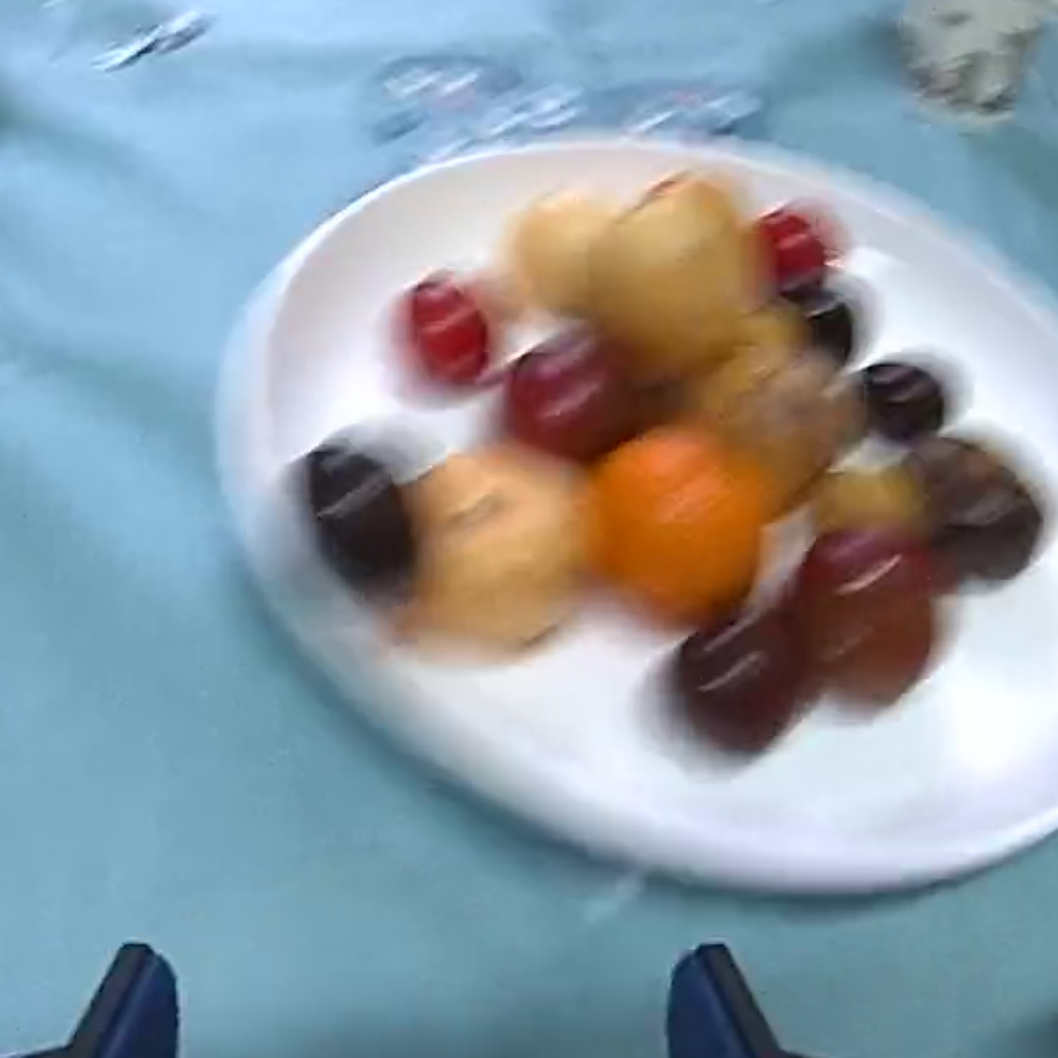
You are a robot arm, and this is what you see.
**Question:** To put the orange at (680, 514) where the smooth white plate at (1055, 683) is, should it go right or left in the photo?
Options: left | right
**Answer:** right

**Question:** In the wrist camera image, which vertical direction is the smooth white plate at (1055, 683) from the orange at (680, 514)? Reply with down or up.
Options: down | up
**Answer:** down

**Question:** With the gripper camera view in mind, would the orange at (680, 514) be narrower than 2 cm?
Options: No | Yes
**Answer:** No

